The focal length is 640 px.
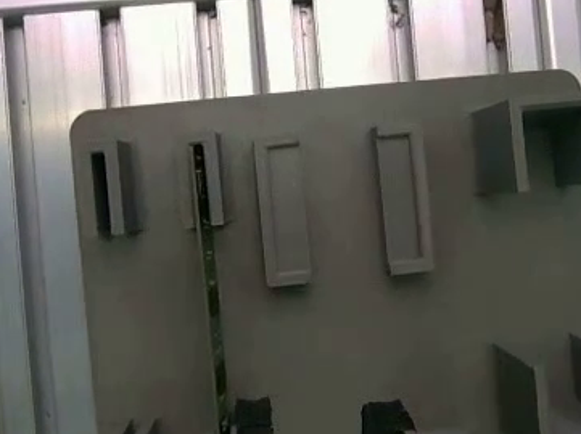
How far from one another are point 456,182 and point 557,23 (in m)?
0.08

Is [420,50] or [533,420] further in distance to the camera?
[420,50]

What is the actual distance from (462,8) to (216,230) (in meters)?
0.14

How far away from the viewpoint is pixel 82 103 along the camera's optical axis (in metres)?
0.26

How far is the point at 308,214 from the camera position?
9.96 inches

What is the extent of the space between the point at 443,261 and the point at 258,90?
4.01 inches

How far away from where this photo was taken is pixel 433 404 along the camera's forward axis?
259mm

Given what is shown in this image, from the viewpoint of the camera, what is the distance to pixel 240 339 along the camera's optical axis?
255 mm

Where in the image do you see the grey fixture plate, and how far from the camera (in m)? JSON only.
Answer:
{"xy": [345, 320], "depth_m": 0.256}

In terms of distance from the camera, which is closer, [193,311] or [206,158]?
[206,158]

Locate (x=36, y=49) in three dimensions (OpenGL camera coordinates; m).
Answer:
(-0.105, 0.069, -0.256)

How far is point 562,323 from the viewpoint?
26.0 centimetres

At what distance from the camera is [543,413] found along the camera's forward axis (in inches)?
8.79

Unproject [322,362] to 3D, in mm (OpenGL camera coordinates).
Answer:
(13, -58, -257)

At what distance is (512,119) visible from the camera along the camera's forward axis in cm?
21.8

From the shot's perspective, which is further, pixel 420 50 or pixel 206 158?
pixel 420 50

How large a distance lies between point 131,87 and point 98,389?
0.12 metres

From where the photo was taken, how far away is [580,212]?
260 mm
